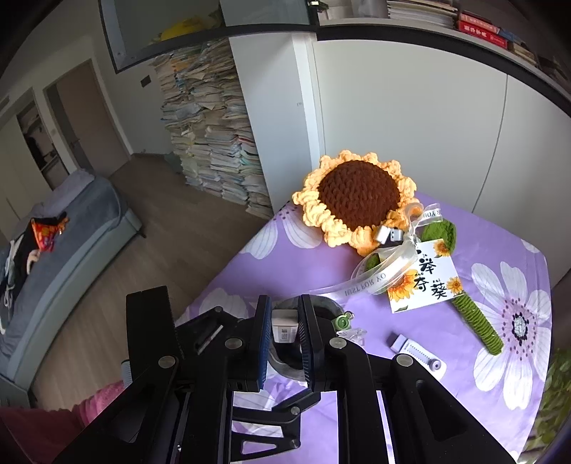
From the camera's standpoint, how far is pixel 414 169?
53.7cm

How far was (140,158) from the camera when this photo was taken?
2.552 meters

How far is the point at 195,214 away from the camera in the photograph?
1.332 meters

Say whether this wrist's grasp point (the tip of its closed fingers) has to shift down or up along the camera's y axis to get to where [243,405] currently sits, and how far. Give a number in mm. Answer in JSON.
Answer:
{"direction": "down", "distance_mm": 152}

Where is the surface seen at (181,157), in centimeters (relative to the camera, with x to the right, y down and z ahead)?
(-73.6, -62.5, 137.5)

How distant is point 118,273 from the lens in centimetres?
111.1

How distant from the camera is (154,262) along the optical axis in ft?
3.685

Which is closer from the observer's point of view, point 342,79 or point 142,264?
point 342,79

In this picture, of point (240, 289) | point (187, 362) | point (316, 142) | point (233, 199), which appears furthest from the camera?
point (233, 199)

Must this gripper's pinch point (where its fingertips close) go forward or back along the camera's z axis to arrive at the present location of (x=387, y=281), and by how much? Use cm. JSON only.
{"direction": "forward", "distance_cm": 10.9}

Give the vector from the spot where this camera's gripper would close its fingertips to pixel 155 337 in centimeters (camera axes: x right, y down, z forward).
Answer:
(-6.3, 0.8, -4.4)

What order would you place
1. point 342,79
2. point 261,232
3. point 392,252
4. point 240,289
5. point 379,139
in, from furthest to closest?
point 379,139 → point 342,79 → point 261,232 → point 240,289 → point 392,252

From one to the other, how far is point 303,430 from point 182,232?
1.276 metres

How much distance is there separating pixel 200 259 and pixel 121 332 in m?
0.601

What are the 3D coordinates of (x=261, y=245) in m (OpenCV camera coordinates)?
(-0.037, 0.001, 0.363)

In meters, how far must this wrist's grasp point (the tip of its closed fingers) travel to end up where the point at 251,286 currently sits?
0.192

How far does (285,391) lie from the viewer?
212 millimetres

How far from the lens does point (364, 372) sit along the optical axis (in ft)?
0.200

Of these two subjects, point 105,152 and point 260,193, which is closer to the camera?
point 260,193

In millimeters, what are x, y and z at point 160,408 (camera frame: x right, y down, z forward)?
(-36, 49, 44)

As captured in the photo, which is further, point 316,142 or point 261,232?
point 316,142

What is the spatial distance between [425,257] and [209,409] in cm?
29.9

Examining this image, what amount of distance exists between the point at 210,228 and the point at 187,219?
0.745 ft

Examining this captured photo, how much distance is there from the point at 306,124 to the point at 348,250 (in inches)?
17.61

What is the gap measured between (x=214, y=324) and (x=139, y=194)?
2135 mm

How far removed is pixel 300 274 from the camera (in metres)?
0.315

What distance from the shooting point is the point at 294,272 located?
31.9cm
